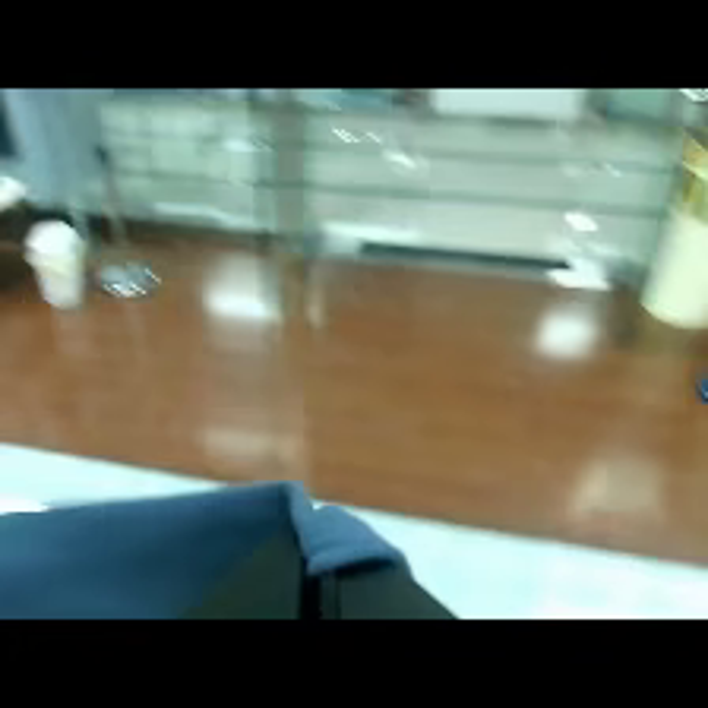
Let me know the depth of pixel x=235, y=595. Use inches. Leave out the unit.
5.5
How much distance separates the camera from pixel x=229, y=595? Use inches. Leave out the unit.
5.5
